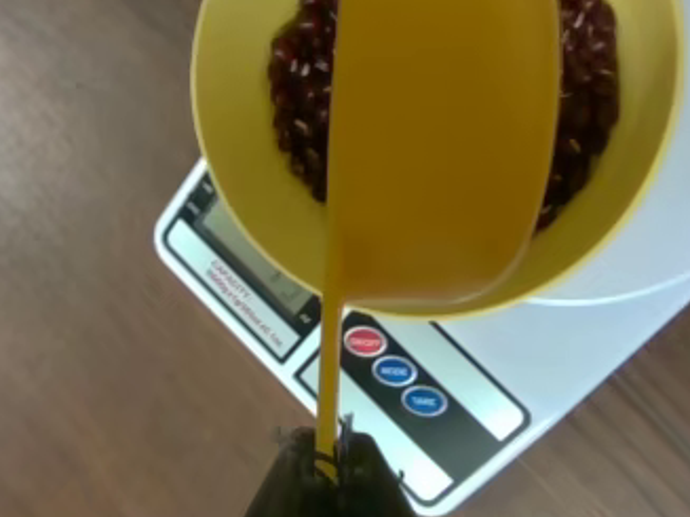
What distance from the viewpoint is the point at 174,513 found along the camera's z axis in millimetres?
302

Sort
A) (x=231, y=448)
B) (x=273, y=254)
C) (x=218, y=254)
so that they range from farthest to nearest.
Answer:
(x=231, y=448) → (x=218, y=254) → (x=273, y=254)

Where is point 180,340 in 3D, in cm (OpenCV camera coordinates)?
(-6.9, 3.4, 28.9)

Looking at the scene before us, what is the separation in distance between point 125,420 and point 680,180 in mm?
239

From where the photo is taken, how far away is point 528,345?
0.733ft

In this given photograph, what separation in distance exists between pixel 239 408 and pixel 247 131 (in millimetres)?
134

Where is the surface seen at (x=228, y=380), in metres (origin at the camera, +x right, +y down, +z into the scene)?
(-0.048, 0.050, 0.285)

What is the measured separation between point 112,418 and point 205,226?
0.351 ft

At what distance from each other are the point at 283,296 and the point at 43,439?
5.91 inches

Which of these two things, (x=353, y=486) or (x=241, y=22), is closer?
(x=353, y=486)

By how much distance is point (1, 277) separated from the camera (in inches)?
12.30

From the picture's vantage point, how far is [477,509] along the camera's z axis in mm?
261

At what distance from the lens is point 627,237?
19.7 cm

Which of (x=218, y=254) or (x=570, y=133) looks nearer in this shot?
(x=570, y=133)

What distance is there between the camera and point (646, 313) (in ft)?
0.696

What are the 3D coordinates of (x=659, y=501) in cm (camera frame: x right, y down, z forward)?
(10.8, 8.3, 24.1)

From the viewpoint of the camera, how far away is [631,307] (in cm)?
21.2

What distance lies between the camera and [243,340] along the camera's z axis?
10.34 inches

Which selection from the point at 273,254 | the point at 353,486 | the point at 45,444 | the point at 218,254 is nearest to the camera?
the point at 353,486

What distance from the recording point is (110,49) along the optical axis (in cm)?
27.8

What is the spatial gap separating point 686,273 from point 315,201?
0.108 m

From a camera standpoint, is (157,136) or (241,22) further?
(157,136)

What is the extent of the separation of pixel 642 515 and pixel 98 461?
224 mm
